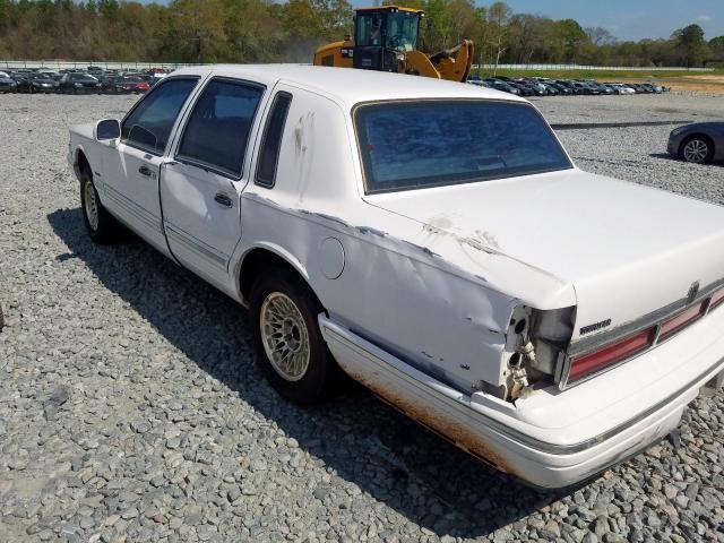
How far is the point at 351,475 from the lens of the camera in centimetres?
270

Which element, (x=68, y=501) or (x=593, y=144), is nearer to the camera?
(x=68, y=501)

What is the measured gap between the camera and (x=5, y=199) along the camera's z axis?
6.84m

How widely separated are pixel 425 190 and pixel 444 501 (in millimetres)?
1395

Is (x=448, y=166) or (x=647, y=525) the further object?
(x=448, y=166)

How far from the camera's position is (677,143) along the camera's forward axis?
39.8 ft

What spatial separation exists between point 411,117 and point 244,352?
5.70ft

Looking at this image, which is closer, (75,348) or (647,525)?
(647,525)

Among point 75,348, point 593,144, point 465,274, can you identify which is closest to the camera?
point 465,274

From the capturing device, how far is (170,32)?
262 feet

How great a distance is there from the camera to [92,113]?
17.3 m

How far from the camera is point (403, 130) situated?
117 inches

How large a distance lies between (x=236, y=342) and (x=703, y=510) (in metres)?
2.65

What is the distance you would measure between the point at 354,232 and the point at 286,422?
1.16 meters

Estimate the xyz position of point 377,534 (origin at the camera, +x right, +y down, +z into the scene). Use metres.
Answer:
(0.06, 1.05, 2.38)

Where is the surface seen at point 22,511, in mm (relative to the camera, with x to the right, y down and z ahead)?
(-1376, 973, 2406)

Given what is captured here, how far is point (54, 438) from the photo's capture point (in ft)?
9.34

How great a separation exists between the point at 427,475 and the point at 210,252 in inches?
67.6

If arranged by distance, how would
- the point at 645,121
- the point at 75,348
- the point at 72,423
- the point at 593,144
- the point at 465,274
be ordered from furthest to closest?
1. the point at 645,121
2. the point at 593,144
3. the point at 75,348
4. the point at 72,423
5. the point at 465,274

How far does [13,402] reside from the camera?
3.11m

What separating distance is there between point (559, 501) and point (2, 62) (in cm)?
6886

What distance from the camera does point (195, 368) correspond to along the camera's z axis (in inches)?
137

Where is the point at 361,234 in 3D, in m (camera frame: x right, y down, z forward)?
(0.00, -0.15, 2.42)
